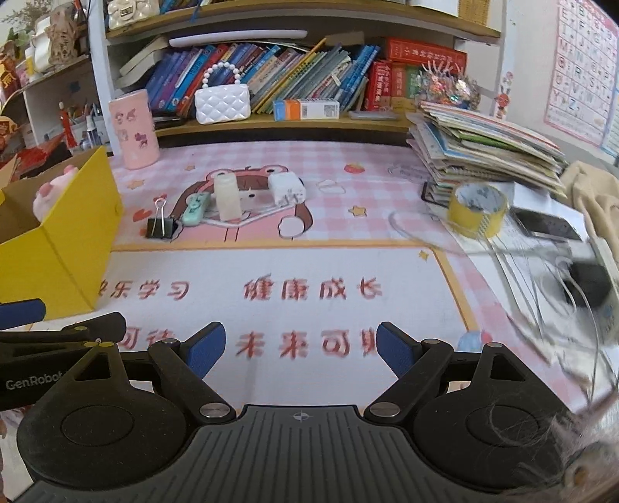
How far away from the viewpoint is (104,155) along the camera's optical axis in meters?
0.326

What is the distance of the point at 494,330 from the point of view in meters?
0.237

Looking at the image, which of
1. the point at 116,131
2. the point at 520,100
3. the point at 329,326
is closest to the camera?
the point at 329,326

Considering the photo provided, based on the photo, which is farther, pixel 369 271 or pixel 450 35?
pixel 450 35

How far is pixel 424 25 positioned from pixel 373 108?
0.273 m

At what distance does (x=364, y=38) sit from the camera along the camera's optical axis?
1.854 feet

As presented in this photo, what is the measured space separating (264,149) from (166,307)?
0.400 meters

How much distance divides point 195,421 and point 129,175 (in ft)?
1.953

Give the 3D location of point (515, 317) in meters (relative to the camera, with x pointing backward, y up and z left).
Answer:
(-0.243, -0.065, -0.235)

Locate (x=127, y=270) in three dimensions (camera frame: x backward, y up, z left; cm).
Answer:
(-30.4, -1.6, 20.6)

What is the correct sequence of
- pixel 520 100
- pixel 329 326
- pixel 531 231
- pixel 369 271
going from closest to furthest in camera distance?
pixel 329 326 → pixel 369 271 → pixel 531 231 → pixel 520 100

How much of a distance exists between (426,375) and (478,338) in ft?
0.726

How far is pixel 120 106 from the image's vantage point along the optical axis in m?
0.429

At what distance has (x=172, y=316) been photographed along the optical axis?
0.258 meters

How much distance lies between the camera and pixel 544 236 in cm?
32.5

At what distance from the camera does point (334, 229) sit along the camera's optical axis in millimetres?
357

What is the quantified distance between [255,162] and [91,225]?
315 millimetres

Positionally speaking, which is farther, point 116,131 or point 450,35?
point 450,35

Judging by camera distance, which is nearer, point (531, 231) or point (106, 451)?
point (106, 451)

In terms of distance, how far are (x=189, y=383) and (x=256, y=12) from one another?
72.4cm

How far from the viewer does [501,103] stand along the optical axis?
47.7 cm

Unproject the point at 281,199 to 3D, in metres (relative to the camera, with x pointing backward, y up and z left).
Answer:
(-0.391, 0.079, 0.024)

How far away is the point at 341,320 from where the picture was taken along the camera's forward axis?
25.7 cm
